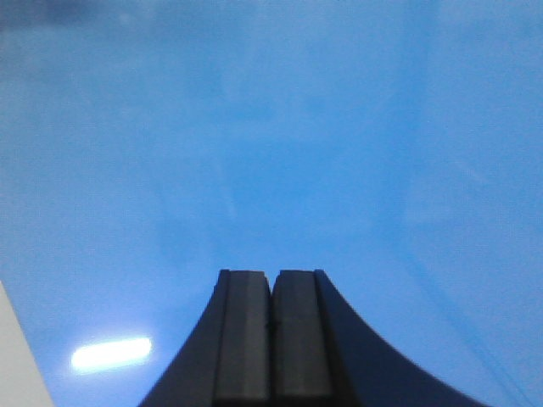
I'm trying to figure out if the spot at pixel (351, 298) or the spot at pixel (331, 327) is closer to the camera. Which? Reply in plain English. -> Of the spot at pixel (351, 298) and the spot at pixel (331, 327), nearest the camera position is the spot at pixel (331, 327).
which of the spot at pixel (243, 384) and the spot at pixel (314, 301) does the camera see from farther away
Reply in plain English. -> As for the spot at pixel (243, 384) and the spot at pixel (314, 301), the farther away is the spot at pixel (314, 301).
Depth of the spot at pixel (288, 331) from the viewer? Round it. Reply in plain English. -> The range from the camera to the spot at pixel (288, 331) is 3 inches.
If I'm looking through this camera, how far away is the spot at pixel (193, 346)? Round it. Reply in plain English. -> The distance between the camera and the spot at pixel (193, 346) comes out to 3 inches.
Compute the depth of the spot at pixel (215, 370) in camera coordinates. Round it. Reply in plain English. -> From the look of it, the spot at pixel (215, 370) is 3 inches from the camera.
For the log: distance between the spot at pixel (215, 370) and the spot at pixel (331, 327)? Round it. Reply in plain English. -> In the real scene, the spot at pixel (215, 370) and the spot at pixel (331, 327) are separated by 1 inch, point to point.
